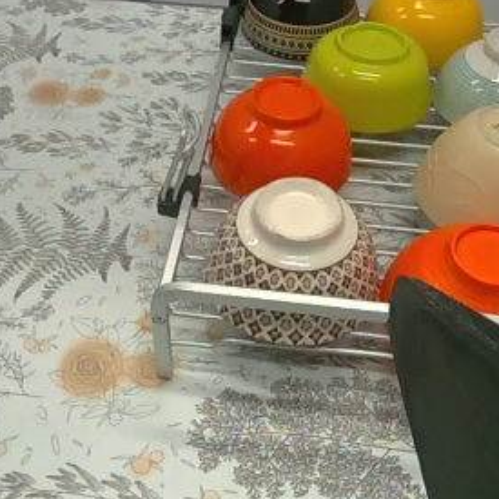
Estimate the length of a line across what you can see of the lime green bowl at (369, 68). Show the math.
Actual size ≈ 9.8 cm
Edge pixels: (335, 31), (416, 122)
Apparent size = √((416 - 335)² + (122 - 31)²) = 122 px
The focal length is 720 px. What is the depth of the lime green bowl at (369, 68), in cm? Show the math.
Depth = focal length · actual size / apparent size = 720 · 9.8 / 122 = 57.8 cm
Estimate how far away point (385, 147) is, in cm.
62.5
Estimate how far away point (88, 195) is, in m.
0.594
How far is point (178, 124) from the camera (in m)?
0.657
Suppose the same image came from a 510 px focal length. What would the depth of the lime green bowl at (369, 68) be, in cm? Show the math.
Depth = focal length · actual size / apparent size = 510 · 9.8 / 122 = 41.0 cm
